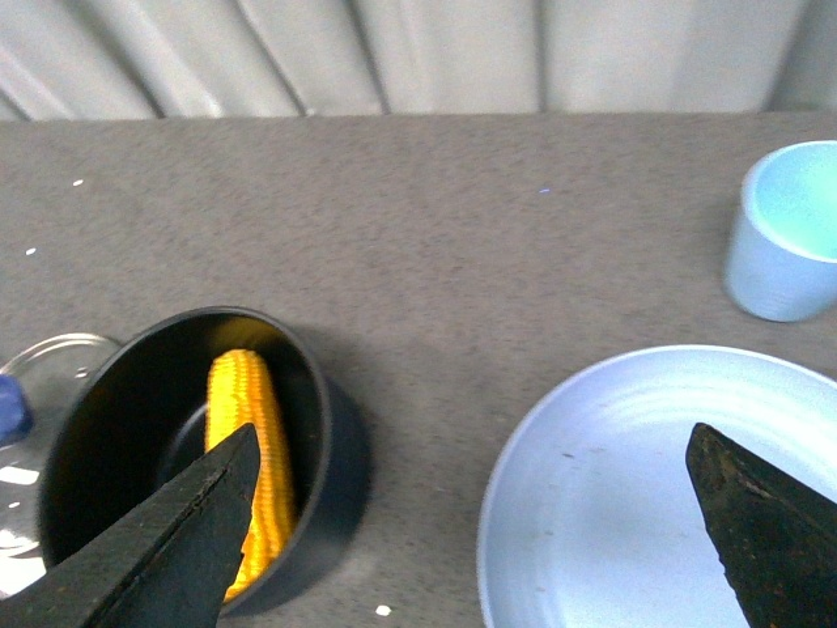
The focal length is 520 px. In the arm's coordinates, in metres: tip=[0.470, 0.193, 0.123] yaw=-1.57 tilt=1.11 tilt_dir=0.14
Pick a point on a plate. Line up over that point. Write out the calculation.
Plate: pixel (594, 539)
Going straight down, the gripper lands at: (540, 572)
Offset right in the image ≈ 0.030 m
Offset up in the image ≈ 0.016 m
Image right, in the arm's axes = (cos(yaw), sin(yaw)) = (cos(-1.57), sin(-1.57)) = (0.001, -1.000)
Image up, in the arm's axes = (-sin(yaw), cos(yaw)) = (1.000, 0.001)
Move = offset right · image right + offset up · image up = 0.030 · (0.001, -1.000) + 0.016 · (1.000, 0.001) = (0.016, -0.030) m
New position = tip + move = (0.470, 0.193) + (0.016, -0.030) = (0.486, 0.163) m
Length of the move = √(0.016² + (-0.030)²) = 0.034 m
Lined up before the move (within 0.02 m)? 0.034 ≥ 0.02, so no
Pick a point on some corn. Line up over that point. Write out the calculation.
Corn: pixel (242, 398)
Going straight down, the gripper lands at: (540, 572)
Offset right in the image ≈ -0.169 m
Offset up in the image ≈ 0.097 m
Image right, in the arm's axes = (cos(yaw), sin(yaw)) = (cos(-1.57), sin(-1.57)) = (0.001, -1.000)
Image up, in the arm's axes = (-sin(yaw), cos(yaw)) = (1.000, 0.001)
Move = offset right · image right + offset up · image up = -0.169 · (0.001, -1.000) + 0.097 · (1.000, 0.001) = (0.097, 0.169) m
New position = tip + move = (0.470, 0.193) + (0.097, 0.169) = (0.567, 0.362) m
Length of the move = √(0.097² + 0.169²) = 0.195 m
Lined up before the move (within 0.02 m)? 0.195 ≥ 0.02, so no
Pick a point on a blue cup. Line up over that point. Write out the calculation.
Blue cup: pixel (780, 278)
Going straight down, the gripper lands at: (540, 572)
Offset right in the image ≈ 0.142 m
Offset up in the image ≈ 0.131 m
Image right, in the arm's axes = (cos(yaw), sin(yaw)) = (cos(-1.57), sin(-1.57)) = (0.001, -1.000)
Image up, in the arm's axes = (-sin(yaw), cos(yaw)) = (1.000, 0.001)
Move = offset right · image right + offset up · image up = 0.142 · (0.001, -1.000) + 0.131 · (1.000, 0.001) = (0.131, -0.142) m
New position = tip + move = (0.470, 0.193) + (0.131, -0.142) = (0.601, 0.051) m
Length of the move = √(0.131² + (-0.142)²) = 0.193 m
Lined up before the move (within 0.02 m)? 0.193 ≥ 0.02, so no
